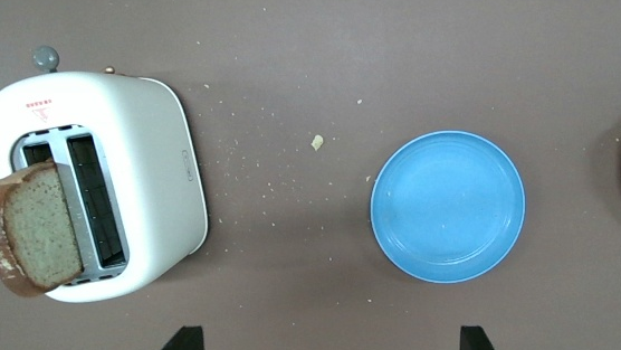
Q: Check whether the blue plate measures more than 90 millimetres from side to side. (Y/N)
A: Y
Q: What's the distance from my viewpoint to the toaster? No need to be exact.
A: 398 millimetres
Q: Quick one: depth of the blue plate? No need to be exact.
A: 570 millimetres
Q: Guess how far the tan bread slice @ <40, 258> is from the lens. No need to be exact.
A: 364 millimetres
